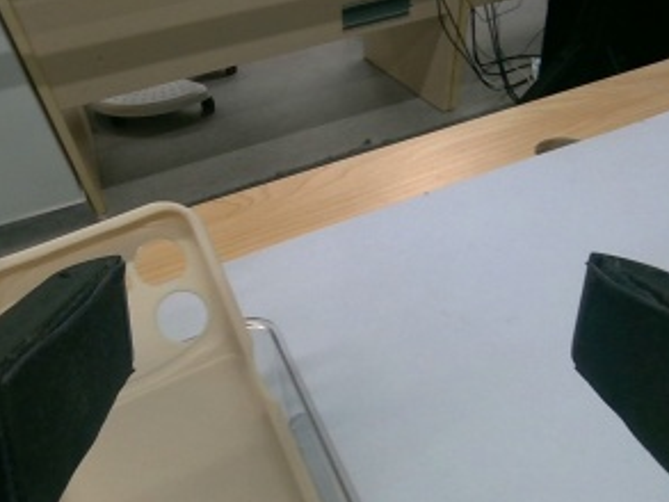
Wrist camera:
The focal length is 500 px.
The actual distance between the surface at column 359, row 300 and the surface at column 142, row 452 is close to 5.9 inches.
Measured point to point, the surface at column 247, row 270 and the surface at column 67, row 158 are 45.2 inches apart.
From the camera's viewpoint, the closer of the surface at column 67, row 158 and the surface at column 581, row 258 is the surface at column 581, row 258.
The straight-line distance between the surface at column 581, row 258 and the surface at column 471, row 279 is 2.6 inches.
With the surface at column 142, row 452 set to zero depth, the surface at column 453, row 217 sits at 6.7 inches.
The surface at column 247, row 270 has a depth from the camera of 12.0 inches.
From where the picture was taken, the surface at column 471, row 279 is about 11.5 inches away.
